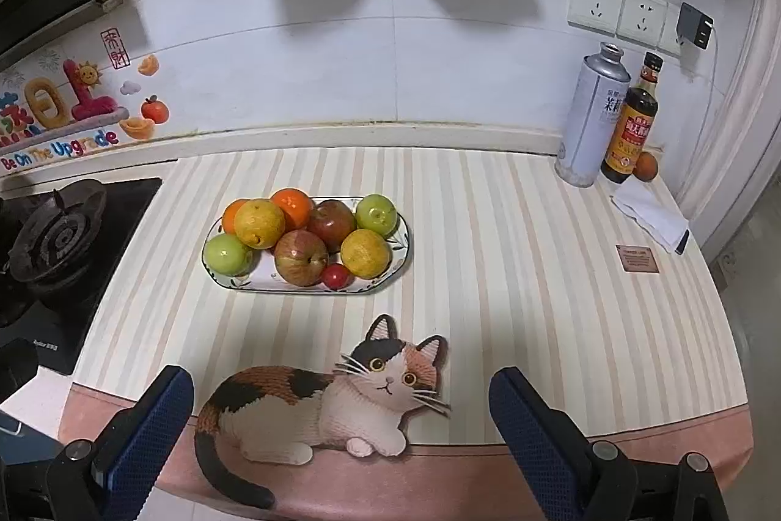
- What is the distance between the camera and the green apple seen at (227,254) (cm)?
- 45.4 cm
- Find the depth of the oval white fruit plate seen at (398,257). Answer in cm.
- 46.5 cm
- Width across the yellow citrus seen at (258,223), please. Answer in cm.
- 6.1 cm
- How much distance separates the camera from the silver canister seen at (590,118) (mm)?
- 439 mm
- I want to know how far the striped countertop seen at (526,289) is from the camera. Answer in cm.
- 43.9 cm
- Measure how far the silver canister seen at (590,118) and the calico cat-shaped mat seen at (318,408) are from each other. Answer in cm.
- 54.3 cm
